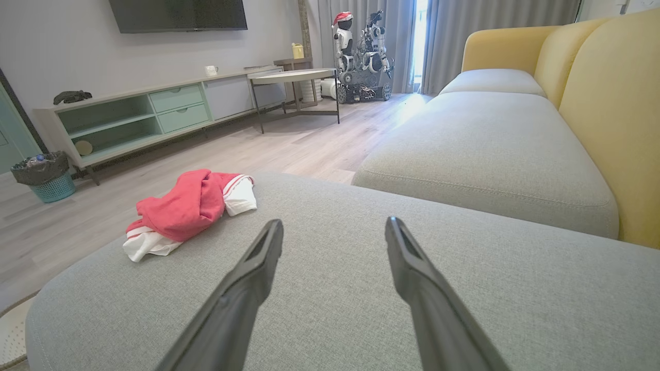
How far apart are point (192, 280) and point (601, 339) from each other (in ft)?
1.38

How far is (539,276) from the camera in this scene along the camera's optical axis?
0.866 ft

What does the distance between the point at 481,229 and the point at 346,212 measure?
195 mm

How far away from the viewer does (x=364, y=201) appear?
0.45m

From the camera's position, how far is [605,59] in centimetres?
72.1

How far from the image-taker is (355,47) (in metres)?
3.36

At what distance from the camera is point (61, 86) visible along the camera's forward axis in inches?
62.18

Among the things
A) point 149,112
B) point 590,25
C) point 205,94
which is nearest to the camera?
point 590,25

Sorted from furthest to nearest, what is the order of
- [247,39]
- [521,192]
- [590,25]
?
[247,39], [590,25], [521,192]

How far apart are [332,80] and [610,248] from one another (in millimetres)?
3559

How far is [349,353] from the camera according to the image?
220 millimetres

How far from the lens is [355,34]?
3377 millimetres

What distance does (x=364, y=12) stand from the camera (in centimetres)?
324.1

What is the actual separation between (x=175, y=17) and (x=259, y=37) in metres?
0.96

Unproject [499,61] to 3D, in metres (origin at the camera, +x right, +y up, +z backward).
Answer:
(1.516, 1.299, -2.212)

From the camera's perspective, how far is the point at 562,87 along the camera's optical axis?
3.865ft

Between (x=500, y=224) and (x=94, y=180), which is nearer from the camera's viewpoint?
(x=500, y=224)

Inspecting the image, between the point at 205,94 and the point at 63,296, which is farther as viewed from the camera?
the point at 205,94

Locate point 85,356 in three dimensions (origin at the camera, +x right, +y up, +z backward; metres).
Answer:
(-0.262, -0.162, -0.258)

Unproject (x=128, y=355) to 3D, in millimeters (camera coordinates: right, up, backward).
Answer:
(-206, -153, -250)

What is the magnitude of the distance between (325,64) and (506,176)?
12.517ft

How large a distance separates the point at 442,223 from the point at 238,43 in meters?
3.03

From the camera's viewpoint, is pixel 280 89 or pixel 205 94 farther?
pixel 280 89
